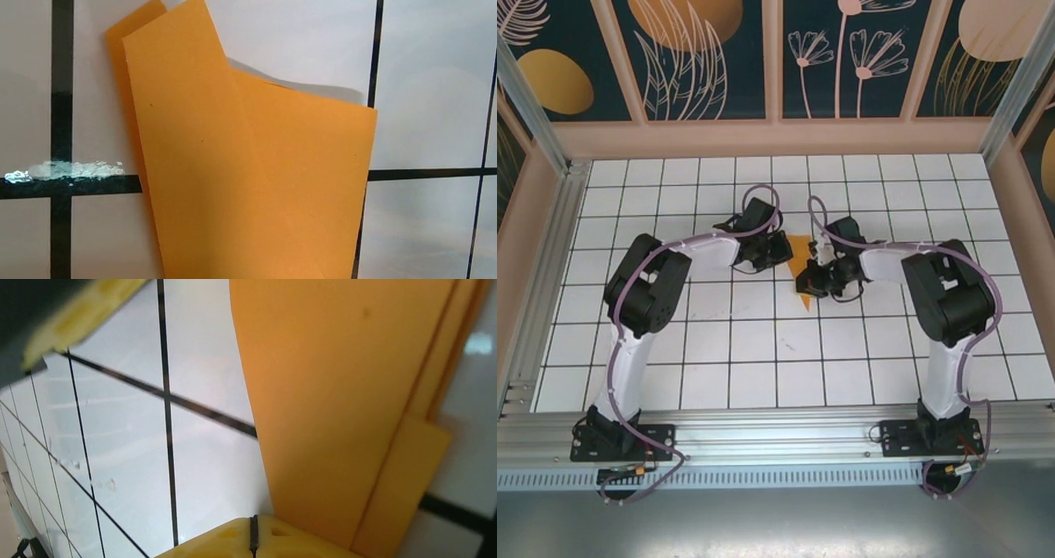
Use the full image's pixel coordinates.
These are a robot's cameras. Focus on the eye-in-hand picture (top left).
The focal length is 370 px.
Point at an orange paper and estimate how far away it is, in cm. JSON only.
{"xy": [250, 182], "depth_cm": 9.3}
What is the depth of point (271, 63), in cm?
9.7
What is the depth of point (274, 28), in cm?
9.6
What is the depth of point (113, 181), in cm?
7.7
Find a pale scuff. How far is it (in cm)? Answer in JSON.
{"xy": [63, 171], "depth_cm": 7.1}
